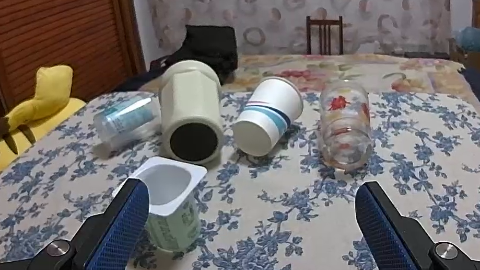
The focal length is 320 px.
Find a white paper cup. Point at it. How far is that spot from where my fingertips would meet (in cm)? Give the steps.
Where the fingertips would meet: at (254, 186), depth ~ 12.9 cm
White paper cup: at (276, 103), depth ~ 37.1 cm
Forward = object depth - fingertip depth = 37.1 - 12.9 = 24.2 cm
Right of the fingertips ~ 2.7 cm
Down from the fingertips ~ -3.0 cm
Total distance = sqrt(forward**2 + right**2 + down**2) = sqrt(24.2**2 + 2.7**2 + (-3.0)**2) = 24.5 cm
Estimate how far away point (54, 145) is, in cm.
42.9
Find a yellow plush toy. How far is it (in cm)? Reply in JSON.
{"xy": [38, 115], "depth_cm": 68.6}
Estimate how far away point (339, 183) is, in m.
0.310
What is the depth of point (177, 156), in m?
0.350
